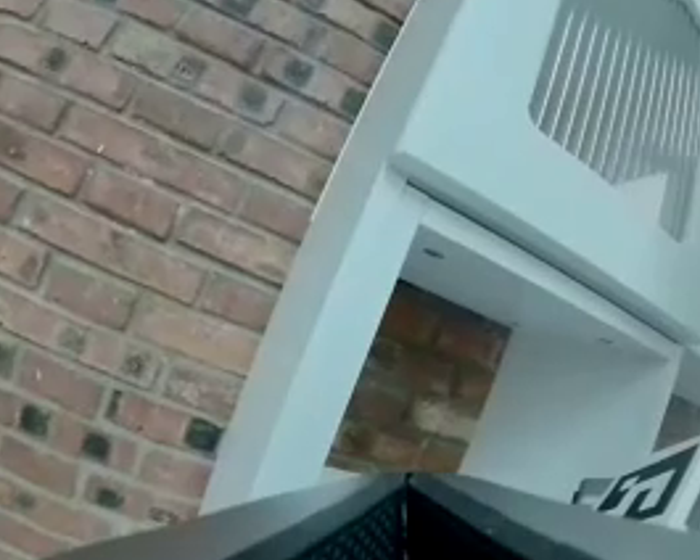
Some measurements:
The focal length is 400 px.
[request] Which lies at the greater depth: pixel <355, 363> or pixel <336, 445>?
[reply] pixel <336, 445>
[request] Which would the camera see as farther away: pixel <183, 51> or pixel <651, 265>?
[reply] pixel <183, 51>
[request] Less than 50 centimetres between the lens and pixel <416, 173>? (Y/N)
[reply] Y
[request] Depth estimate for pixel <389, 344>, please.
[reply] around 52.6 centimetres
[request] what depth is pixel <276, 17> at
[reply] around 47.6 centimetres
[request] If you stretched a string from pixel <336, 445> straight to pixel <183, 51>, how long would it be?
[reply] around 54.2 centimetres
[request] Pixel <651, 265> to pixel <355, 363>, how far?
[reply] around 21.4 centimetres
